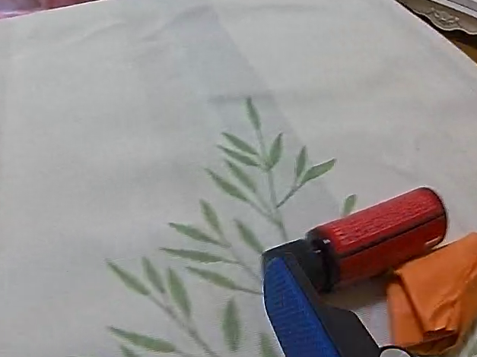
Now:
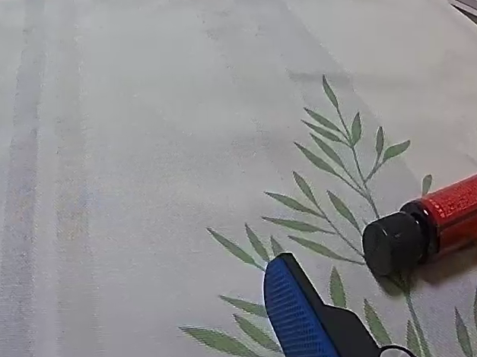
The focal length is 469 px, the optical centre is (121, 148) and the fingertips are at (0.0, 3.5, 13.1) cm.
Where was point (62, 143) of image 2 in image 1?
out of view
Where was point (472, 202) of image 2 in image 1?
[383, 227]
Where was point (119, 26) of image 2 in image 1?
[48, 60]
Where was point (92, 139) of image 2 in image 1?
[8, 175]
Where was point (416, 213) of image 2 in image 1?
[317, 241]
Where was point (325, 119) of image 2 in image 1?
[242, 142]
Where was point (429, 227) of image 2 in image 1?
[330, 256]
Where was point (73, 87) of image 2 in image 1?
out of view
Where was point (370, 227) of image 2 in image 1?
[264, 258]
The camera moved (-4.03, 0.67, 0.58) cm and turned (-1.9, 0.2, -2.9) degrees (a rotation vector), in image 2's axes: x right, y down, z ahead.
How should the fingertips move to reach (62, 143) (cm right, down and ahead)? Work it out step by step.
In image 1: out of view, so can't triangulate
Estimated depth ≈ 20.5 cm
Right of the camera = (x - centre x) · depth / focal length = (62 - 121) · 20.5 / 469 = -2.6 cm
Down from the camera = (y - centre y) · depth / focal length = (143 - 148) · 20.5 / 469 = -0.2 cm
From the fingertips = (right, down, depth) - fingertips = (-2.6, -0.2, 20.5) - (0.0, 3.5, 13.1) = (-2.6, -3.7, 7.4) cm
Between the fingers? no
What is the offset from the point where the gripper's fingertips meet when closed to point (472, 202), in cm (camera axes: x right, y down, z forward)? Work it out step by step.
In image 1: (383, 227)
Lens distortion: too large to triangulate
Estimated depth ≈ 13.2 cm
Right of the camera ≈ 12.6 cm
Down from the camera ≈ 1.9 cm
From the fingertips = (right, down, depth) - fingertips = (12.6, 1.9, 13.2) - (0.0, 3.5, 13.1) = (12.6, -1.6, 0.1) cm
Between the fingers? no
